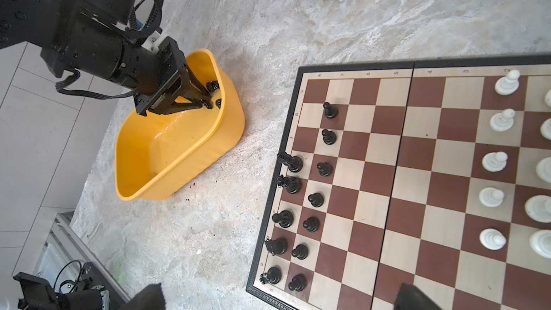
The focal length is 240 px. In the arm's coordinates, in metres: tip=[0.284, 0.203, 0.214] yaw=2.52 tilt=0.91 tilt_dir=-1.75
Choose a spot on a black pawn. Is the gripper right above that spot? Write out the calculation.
Black pawn: pixel (327, 134)
Spot straight below the gripper: (361, 267)
Offset right in the picture ≈ -0.022 m
Offset up in the picture ≈ 0.137 m
Picture right, in the arm's axes = (cos(yaw), sin(yaw)) = (cos(2.52), sin(2.52)) = (-0.813, 0.582)
Picture up, in the arm's axes = (-sin(yaw), cos(yaw)) = (-0.582, -0.813)
Move = offset right × picture right + offset up × picture up = -0.022 × (-0.813, 0.582) + 0.137 × (-0.582, -0.813) = (-0.062, -0.124) m
New position = tip + move = (0.284, 0.203) + (-0.062, -0.124) = (0.222, 0.079) m
Length of the move = √((-0.062)² + (-0.124)²) = 0.139 m
Lined up (within 0.02 m)? 0.139 ≥ 0.02, so no
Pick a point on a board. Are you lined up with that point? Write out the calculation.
Board: pixel (403, 217)
Spot straight below the gripper: (361, 267)
Offset right in the picture ≈ 0.046 m
Offset up in the picture ≈ 0.044 m
Picture right, in the arm's axes = (cos(yaw), sin(yaw)) = (cos(2.52), sin(2.52)) = (-0.813, 0.582)
Picture up, in the arm's axes = (-sin(yaw), cos(yaw)) = (-0.582, -0.813)
Move = offset right × picture right + offset up × picture up = 0.046 × (-0.813, 0.582) + 0.044 × (-0.582, -0.813) = (-0.063, -0.009) m
New position = tip + move = (0.284, 0.203) + (-0.063, -0.009) = (0.221, 0.194) m
Length of the move = √((-0.063)² + (-0.009)²) = 0.064 m
Lined up (within 0.02 m)? 0.064 ≥ 0.02, so no
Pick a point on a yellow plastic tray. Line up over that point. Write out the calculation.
Yellow plastic tray: pixel (168, 147)
Spot straight below the gripper: (361, 267)
Offset right in the picture ≈ -0.340 m
Offset up in the picture ≈ 0.191 m
Picture right, in the arm's axes = (cos(yaw), sin(yaw)) = (cos(2.52), sin(2.52)) = (-0.813, 0.582)
Picture up, in the arm's axes = (-sin(yaw), cos(yaw)) = (-0.582, -0.813)
Move = offset right × picture right + offset up × picture up = -0.340 × (-0.813, 0.582) + 0.191 × (-0.582, -0.813) = (0.165, -0.353) m
New position = tip + move = (0.284, 0.203) + (0.165, -0.353) = (0.449, -0.150) m
Length of the move = √(0.165² + (-0.353)²) = 0.390 m
Lined up to begin with (within 0.02 m)? 0.390 ≥ 0.02, so no
